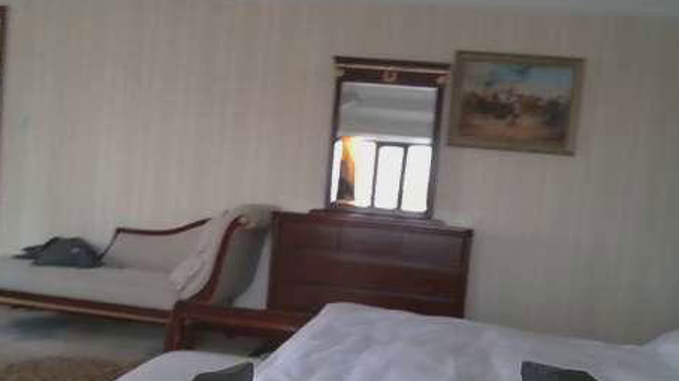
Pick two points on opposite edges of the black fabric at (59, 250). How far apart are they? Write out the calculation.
Physical span ~ 47.9 cm
Opposite edges: (23, 249), (98, 253)
Span in the image = sqrt((98 - 23)**2 + (253 - 249)**2) = 75 px
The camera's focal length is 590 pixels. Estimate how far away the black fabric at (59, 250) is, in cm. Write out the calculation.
Distance from the camera = focal length * physical span / span in the image = 590 * 47.9 / 75 = 376.8 cm
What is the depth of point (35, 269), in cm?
331.9
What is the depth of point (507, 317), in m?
3.67
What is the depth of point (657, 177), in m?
3.54
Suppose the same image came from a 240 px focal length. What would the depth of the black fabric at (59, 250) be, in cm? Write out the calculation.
Distance from the camera = focal length * physical span / span in the image = 240 * 47.9 / 75 = 153.3 cm
